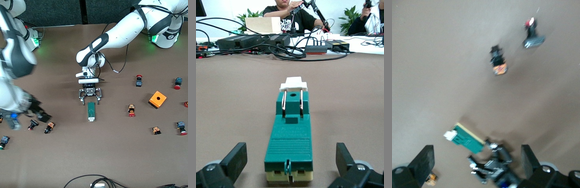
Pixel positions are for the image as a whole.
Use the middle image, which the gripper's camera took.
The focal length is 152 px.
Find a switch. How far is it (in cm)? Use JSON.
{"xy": [289, 145], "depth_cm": 14.8}
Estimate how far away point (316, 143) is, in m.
0.19
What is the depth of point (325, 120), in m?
0.23
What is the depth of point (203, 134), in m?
0.21
